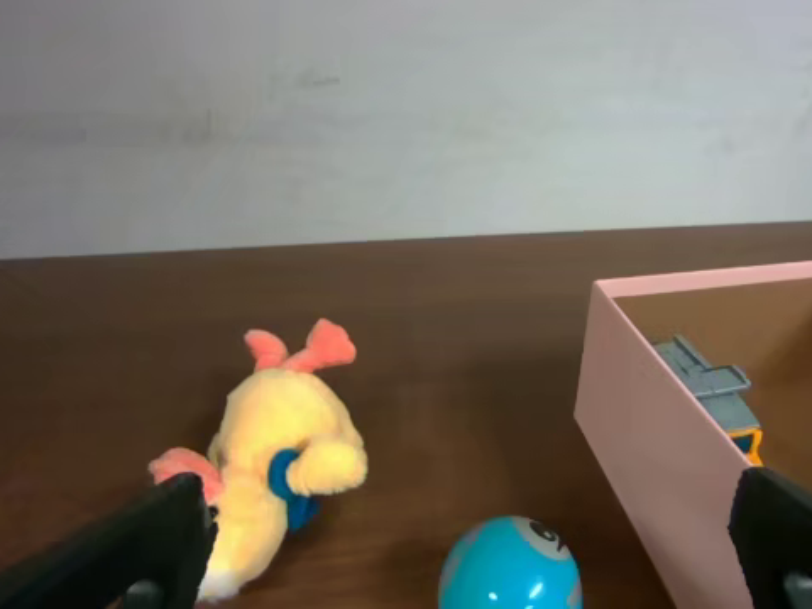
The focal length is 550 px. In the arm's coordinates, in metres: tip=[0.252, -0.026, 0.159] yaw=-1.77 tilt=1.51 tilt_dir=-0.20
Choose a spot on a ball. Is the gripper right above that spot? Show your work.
Ball: pixel (511, 567)
Going straight down, the gripper lands: below the picture
Gap right in the picture ≈ 0.015 m
Gap up in the picture ≈ 0.065 m
Picture right, in the arm's axes = (cos(yaw), sin(yaw)) = (cos(-1.77), sin(-1.77)) = (-0.198, -0.980)
Picture up, in the arm's axes = (-sin(yaw), cos(yaw)) = (0.980, -0.198)
Move = gap right × picture right + gap up × picture up = 0.015 × (-0.198, -0.980) + 0.065 × (0.980, -0.198) = (0.061, -0.028) m
Target = tip + move = (0.252, -0.026) + (0.061, -0.028) = (0.313, -0.054) m
Length of the move = √(0.061² + (-0.028)²) = 0.067 m
Lined up (within 0.02 m)? 0.067 ≥ 0.02, so no
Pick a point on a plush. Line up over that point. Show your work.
Plush: pixel (285, 449)
Going straight down, the gripper lands: below the picture
Gap right in the picture ≈ -0.091 m
Gap up in the picture ≈ 0.133 m
Picture right, in the arm's axes = (cos(yaw), sin(yaw)) = (cos(-1.77), sin(-1.77)) = (-0.198, -0.980)
Picture up, in the arm's axes = (-sin(yaw), cos(yaw)) = (0.980, -0.198)
Move = gap right × picture right + gap up × picture up = -0.091 × (-0.198, -0.980) + 0.133 × (0.980, -0.198) = (0.148, 0.063) m
Target = tip + move = (0.252, -0.026) + (0.148, 0.063) = (0.400, 0.037) m
Length of the move = √(0.148² + 0.063²) = 0.161 m
Lined up to begin with (within 0.02 m)? 0.161 ≥ 0.02, so no
